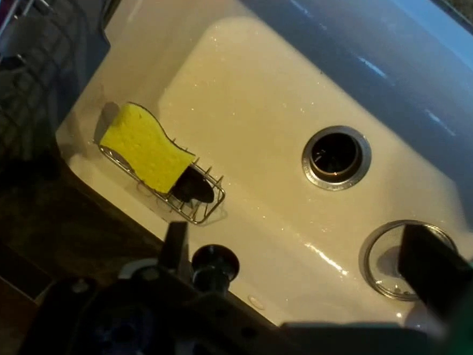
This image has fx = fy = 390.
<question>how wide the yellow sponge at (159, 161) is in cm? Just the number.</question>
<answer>6.7</answer>
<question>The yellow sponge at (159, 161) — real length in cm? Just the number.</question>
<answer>11.4</answer>
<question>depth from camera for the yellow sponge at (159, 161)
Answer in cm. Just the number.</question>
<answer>53.4</answer>
